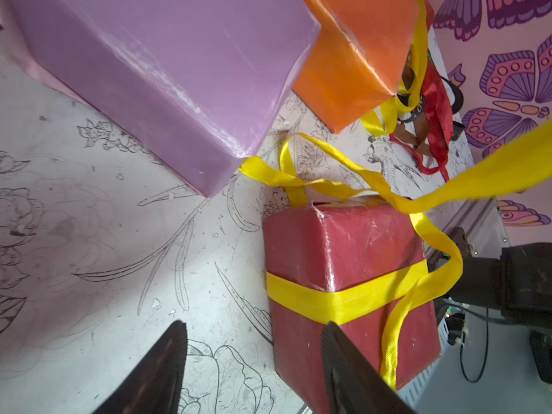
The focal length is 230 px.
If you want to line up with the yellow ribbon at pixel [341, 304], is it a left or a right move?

right

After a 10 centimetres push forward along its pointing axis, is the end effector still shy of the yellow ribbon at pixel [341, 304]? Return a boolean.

false

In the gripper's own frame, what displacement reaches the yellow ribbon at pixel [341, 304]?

5.6 centimetres right / 3.7 centimetres down / 4.6 centimetres forward

